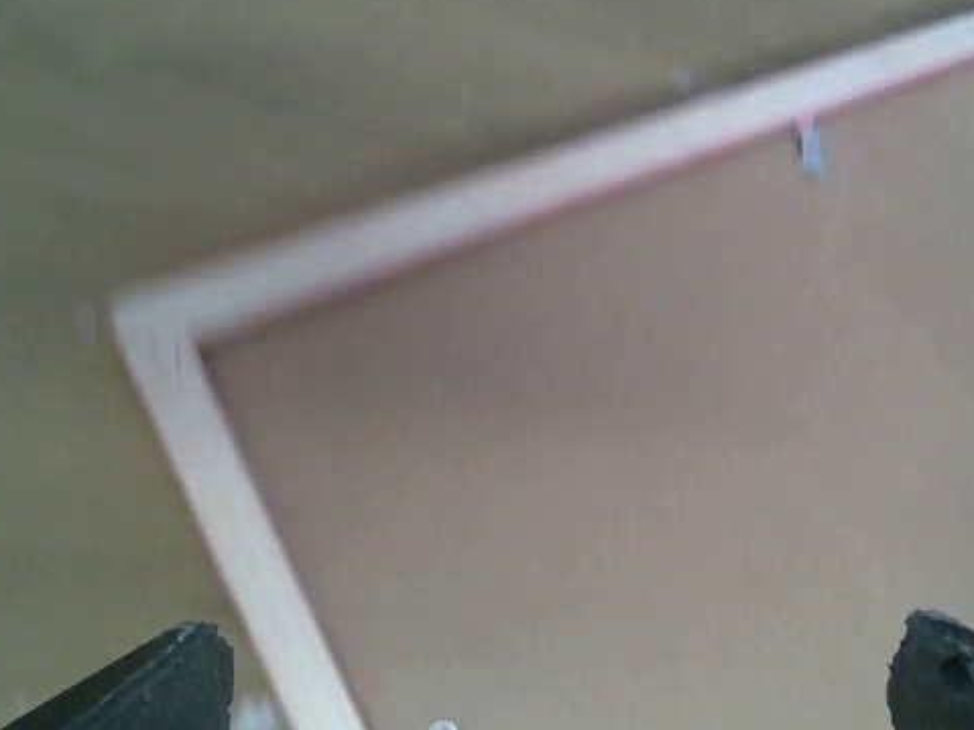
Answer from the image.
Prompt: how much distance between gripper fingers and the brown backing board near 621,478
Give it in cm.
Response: 14.0 centimeters.

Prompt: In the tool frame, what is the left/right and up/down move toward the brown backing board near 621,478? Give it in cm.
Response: Right: 1.8 centimeters, down: 5.3 centimeters.

